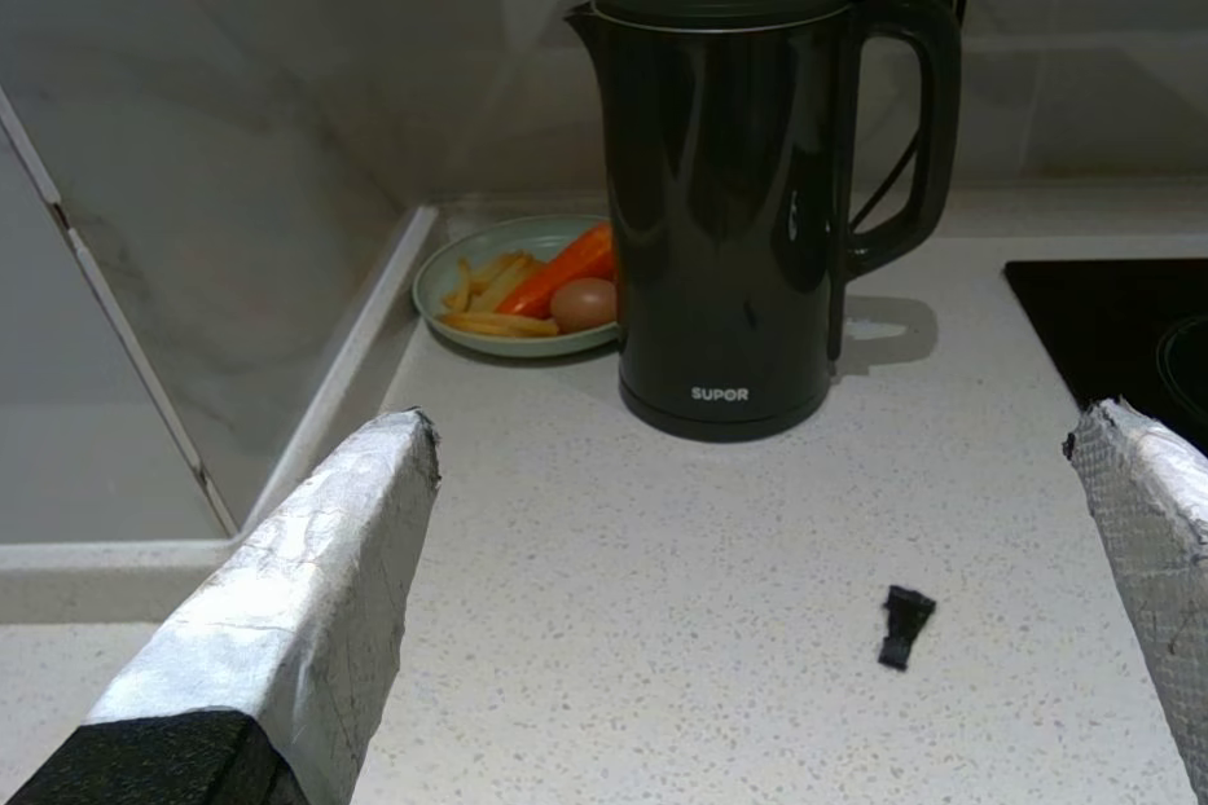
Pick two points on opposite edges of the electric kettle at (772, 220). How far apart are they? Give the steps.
True size ≈ 18.6 cm
Edge pixels: (610, 220), (938, 220)
Size in the image = 938 - 610 = 328 px
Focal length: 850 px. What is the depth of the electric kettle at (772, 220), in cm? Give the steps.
Distance from the camera = focal length * true size / size in the image = 850 * 18.6 / 328 = 48.2 cm
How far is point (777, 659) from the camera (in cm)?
40.3
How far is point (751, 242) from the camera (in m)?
0.449
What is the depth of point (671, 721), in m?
0.381
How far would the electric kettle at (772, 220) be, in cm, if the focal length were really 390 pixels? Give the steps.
Distance from the camera = focal length * true size / size in the image = 390 * 18.6 / 328 = 22.1 cm
